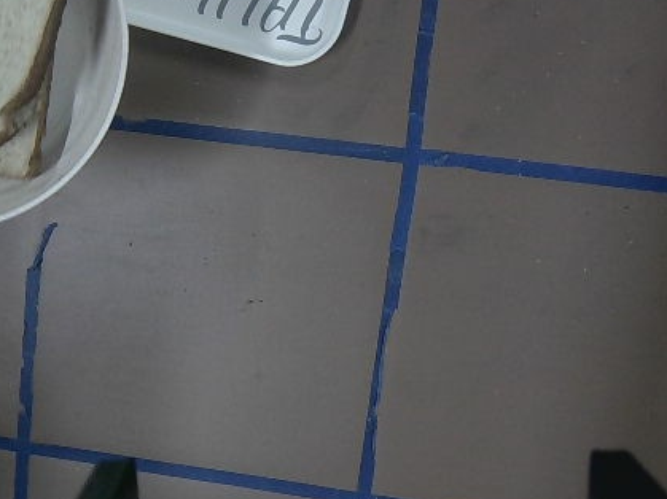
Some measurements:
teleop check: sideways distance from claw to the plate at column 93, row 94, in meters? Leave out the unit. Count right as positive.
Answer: -0.120
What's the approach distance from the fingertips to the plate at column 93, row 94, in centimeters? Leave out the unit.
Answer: 22.7
